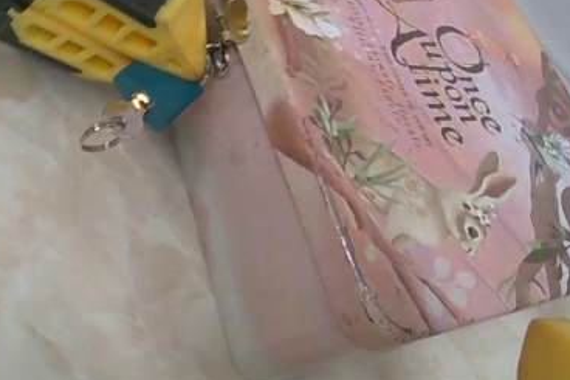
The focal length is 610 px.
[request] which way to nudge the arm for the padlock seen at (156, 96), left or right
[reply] left
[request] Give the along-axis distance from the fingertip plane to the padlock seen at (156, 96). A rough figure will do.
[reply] 13 centimeters
